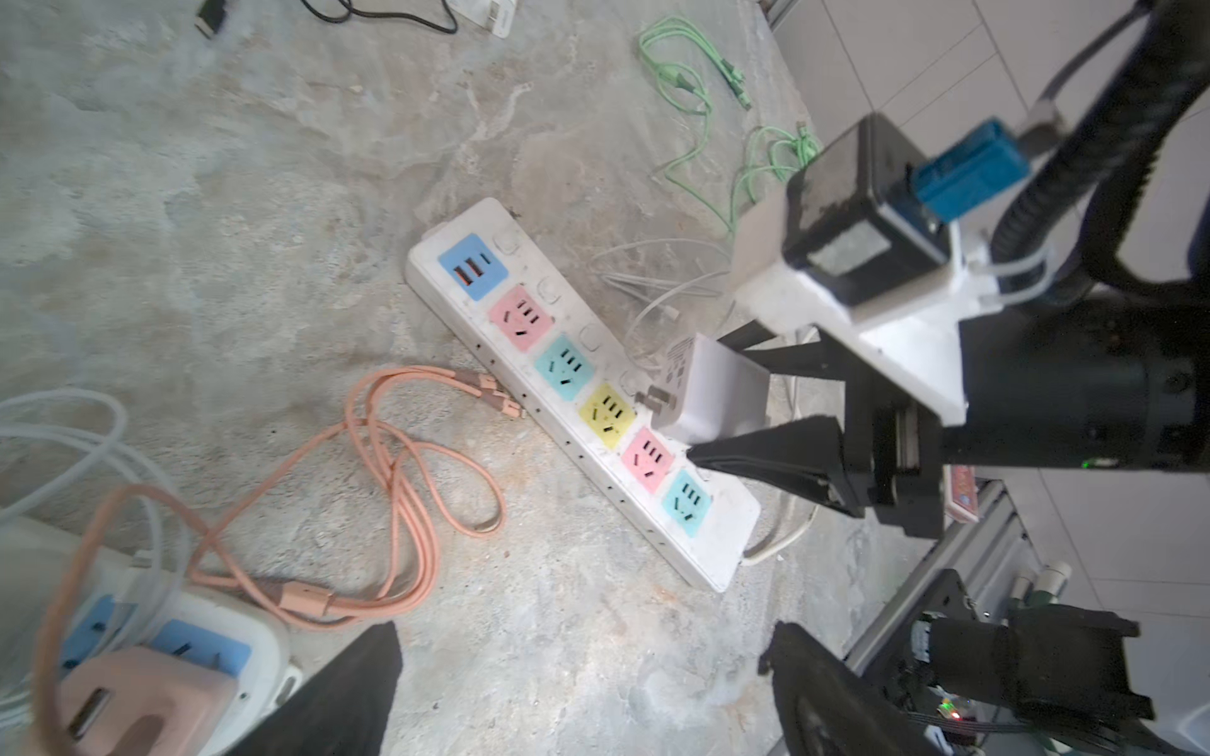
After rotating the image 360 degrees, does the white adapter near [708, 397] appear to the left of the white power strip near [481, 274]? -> no
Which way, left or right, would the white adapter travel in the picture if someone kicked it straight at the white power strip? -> left
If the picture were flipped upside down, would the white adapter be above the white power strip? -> yes
